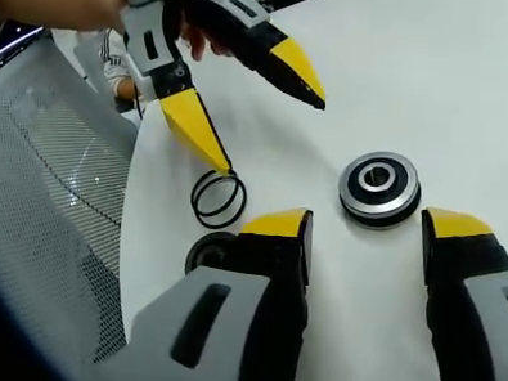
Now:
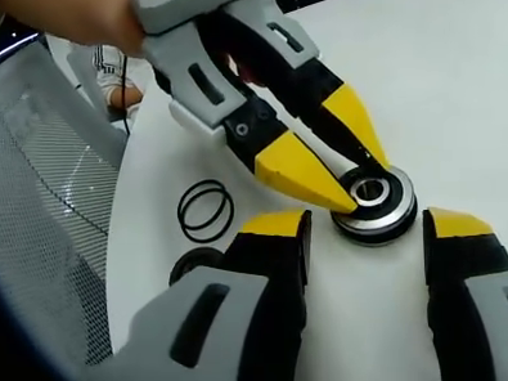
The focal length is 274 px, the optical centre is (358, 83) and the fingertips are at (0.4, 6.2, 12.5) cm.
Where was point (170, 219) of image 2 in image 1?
[183, 206]
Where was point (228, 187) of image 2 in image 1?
[240, 175]
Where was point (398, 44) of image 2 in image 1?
[402, 36]
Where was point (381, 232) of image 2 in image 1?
[387, 216]
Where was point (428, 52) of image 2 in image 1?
[432, 44]
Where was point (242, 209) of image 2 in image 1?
[254, 195]
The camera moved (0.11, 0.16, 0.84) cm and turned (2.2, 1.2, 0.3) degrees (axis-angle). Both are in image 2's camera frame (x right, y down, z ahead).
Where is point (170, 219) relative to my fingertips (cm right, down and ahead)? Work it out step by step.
Match in image 1: (183, 206)
Lens distortion: too large to triangulate
Depth ~ 13.8 cm
Right of the camera ~ -12.9 cm
Down from the camera ~ 9.3 cm
Offset = (right, down, depth) - fingertips = (-12.9, 9.3, 13.8) - (0.4, 6.2, 12.5) = (-13.3, 3.1, 1.3) cm
Is that point where the fingertips would close? no
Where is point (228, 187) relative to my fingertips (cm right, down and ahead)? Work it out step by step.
Match in image 1: (240, 175)
Lens distortion: too large to triangulate
Depth ~ 16.3 cm
Right of the camera ~ -8.9 cm
Down from the camera ~ 7.1 cm
Offset = (right, down, depth) - fingertips = (-8.9, 7.1, 16.3) - (0.4, 6.2, 12.5) = (-9.3, 0.9, 3.8) cm
Is that point where the fingertips would close? no
